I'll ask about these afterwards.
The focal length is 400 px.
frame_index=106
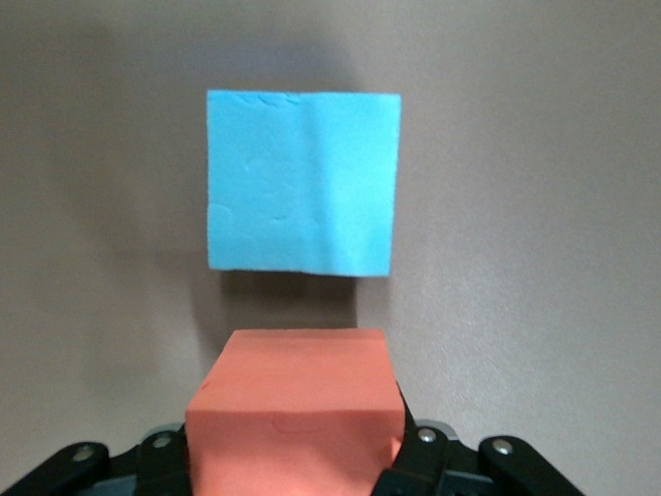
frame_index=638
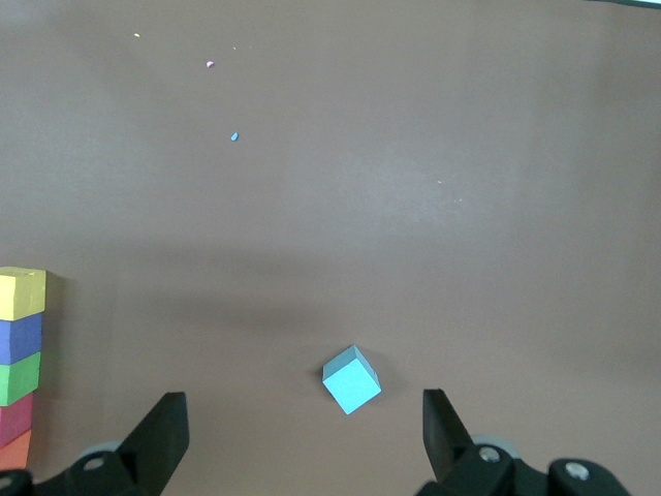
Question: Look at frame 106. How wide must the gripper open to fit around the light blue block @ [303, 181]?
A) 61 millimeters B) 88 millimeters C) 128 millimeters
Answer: A) 61 millimeters

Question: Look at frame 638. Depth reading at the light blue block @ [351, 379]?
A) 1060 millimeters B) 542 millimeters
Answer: B) 542 millimeters

